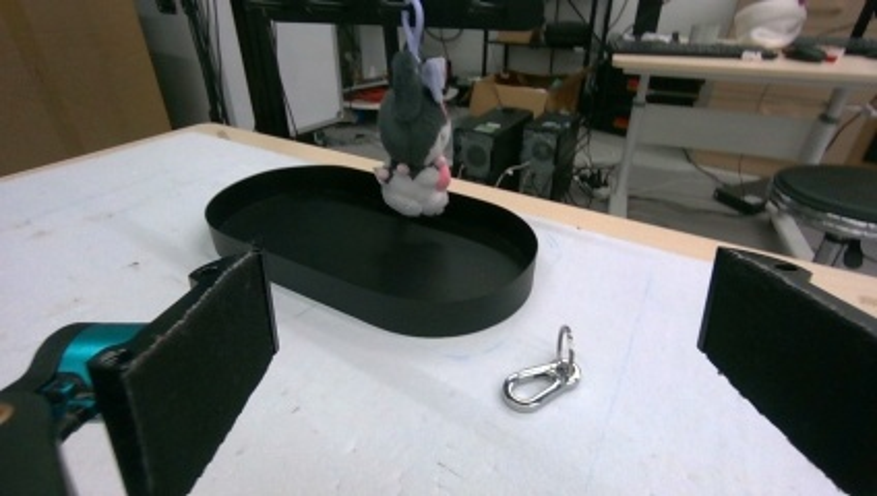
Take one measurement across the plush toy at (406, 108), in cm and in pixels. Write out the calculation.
Real span ~ 4.7 cm
Endpoints: (381, 108), (445, 108)
Span in pixels = 445 - 381 = 64 px
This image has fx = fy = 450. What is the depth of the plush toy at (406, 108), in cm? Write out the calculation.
Depth = focal length * real span / span in pixels = 450 * 4.7 / 64 = 33.0 cm
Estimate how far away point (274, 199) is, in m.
0.467
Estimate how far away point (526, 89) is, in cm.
253.5
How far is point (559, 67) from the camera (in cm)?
315.2
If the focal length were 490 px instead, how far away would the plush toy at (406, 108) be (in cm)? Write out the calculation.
Depth = focal length * real span / span in pixels = 490 * 4.7 / 64 = 36.0 cm
